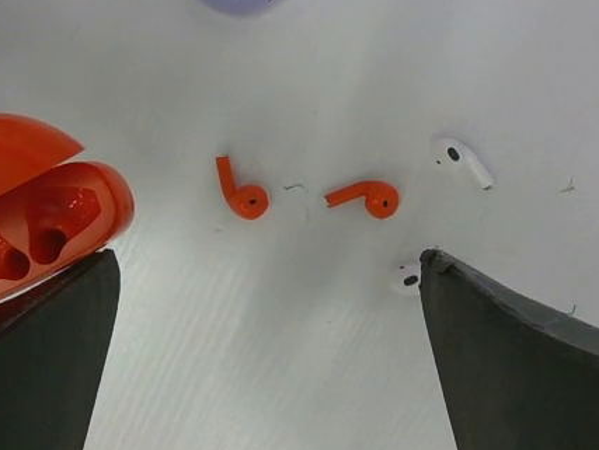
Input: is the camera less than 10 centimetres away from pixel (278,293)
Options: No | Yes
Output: No
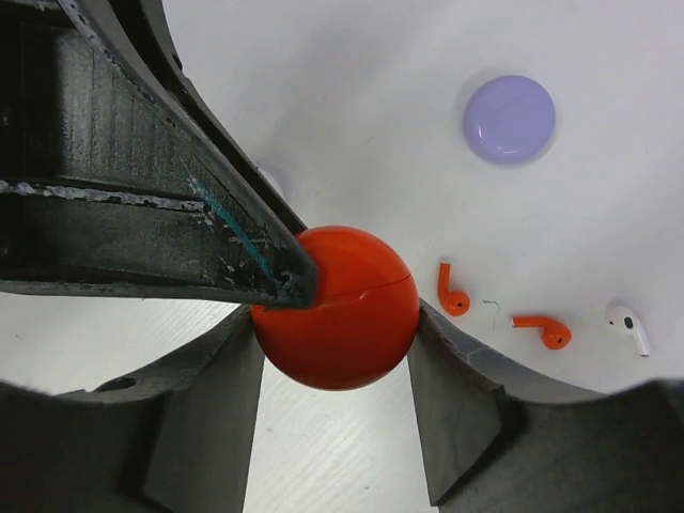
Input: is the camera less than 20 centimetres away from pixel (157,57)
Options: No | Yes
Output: Yes
